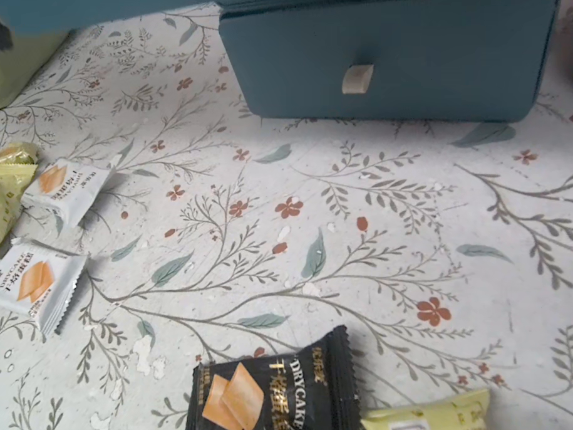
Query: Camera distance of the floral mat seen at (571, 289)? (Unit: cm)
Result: 19.6 centimetres
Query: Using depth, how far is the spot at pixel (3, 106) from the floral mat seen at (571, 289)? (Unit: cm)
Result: 57.5 centimetres
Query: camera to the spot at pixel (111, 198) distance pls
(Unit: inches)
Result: 13.0 inches
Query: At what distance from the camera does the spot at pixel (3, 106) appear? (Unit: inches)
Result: 19.4 inches
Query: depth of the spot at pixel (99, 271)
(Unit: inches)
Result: 11.1 inches
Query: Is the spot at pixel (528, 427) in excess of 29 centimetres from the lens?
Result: nope
